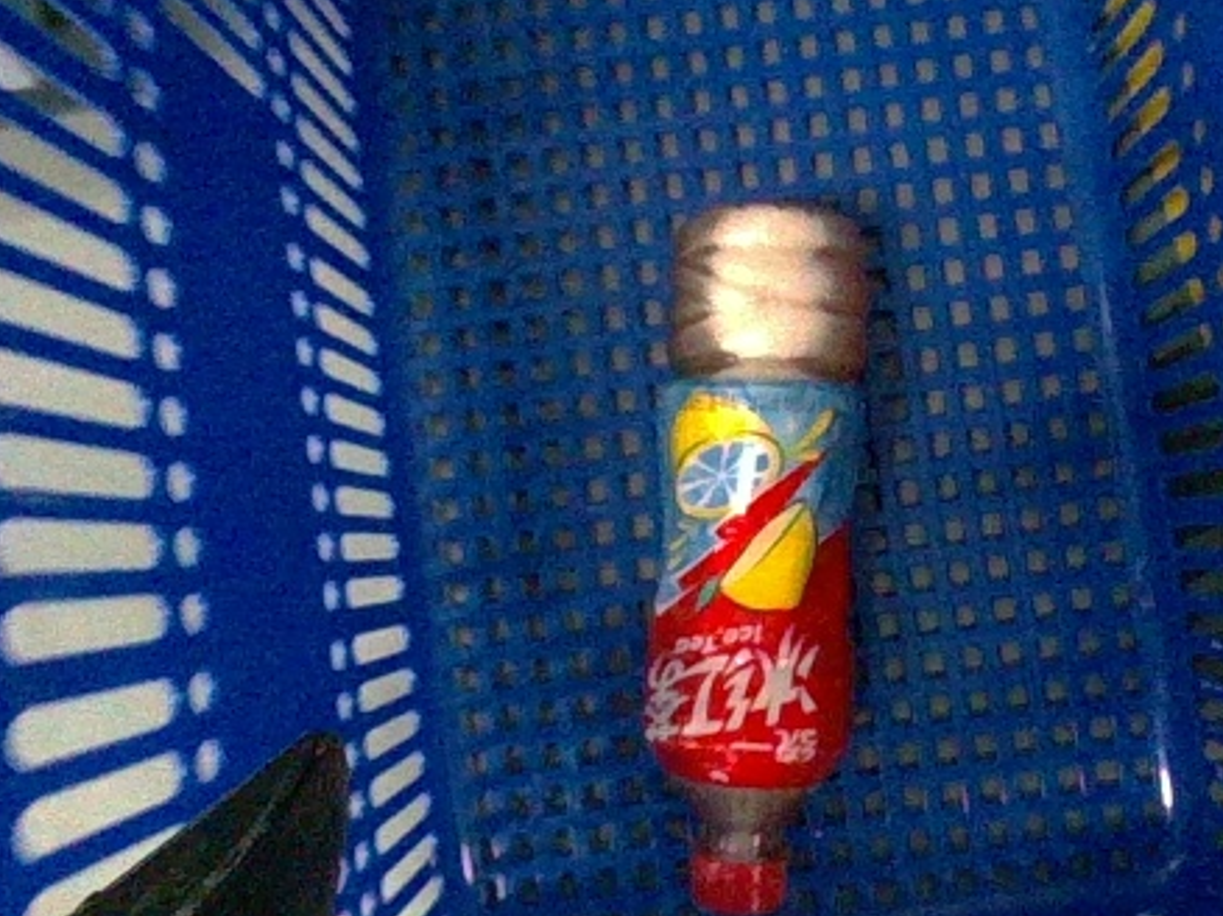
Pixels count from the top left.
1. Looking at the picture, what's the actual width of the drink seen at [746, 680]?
about 5.5 cm
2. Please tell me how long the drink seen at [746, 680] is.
about 21.6 cm
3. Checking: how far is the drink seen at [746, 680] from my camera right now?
about 32.2 cm
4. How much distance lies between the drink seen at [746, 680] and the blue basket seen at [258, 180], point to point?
about 19.6 cm
